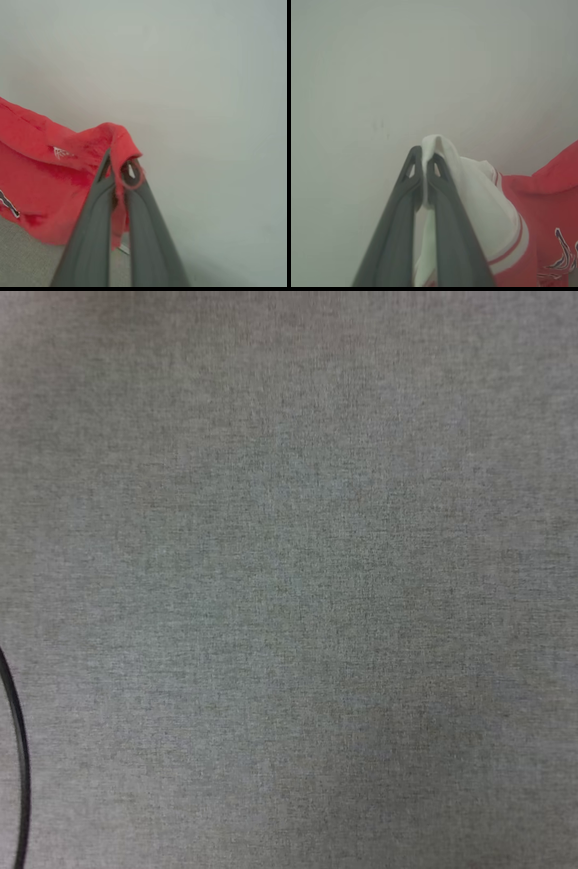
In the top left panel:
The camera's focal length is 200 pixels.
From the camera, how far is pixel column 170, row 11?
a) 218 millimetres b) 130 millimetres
a)
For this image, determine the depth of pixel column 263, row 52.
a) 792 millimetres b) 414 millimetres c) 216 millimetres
c)
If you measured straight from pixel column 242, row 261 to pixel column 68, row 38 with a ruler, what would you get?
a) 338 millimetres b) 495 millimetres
b)
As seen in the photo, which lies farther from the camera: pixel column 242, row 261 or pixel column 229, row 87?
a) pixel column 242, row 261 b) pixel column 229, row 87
a)
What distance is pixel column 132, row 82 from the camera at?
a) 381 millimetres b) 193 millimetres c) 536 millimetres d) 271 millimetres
d)
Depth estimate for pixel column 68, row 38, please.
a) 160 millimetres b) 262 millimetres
b)
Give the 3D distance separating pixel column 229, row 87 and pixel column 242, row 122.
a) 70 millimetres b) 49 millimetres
b)
